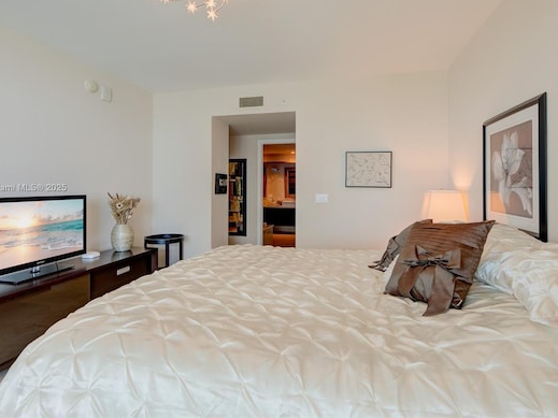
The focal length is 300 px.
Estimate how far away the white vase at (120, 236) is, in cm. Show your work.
Edge pixels: (122, 223), (122, 252)
True size: about 31.4 cm
Apparent size = 252 - 223 = 29 px
Depth = focal length * true size / apparent size = 300 * 31.4 / 29 = 324.8 cm
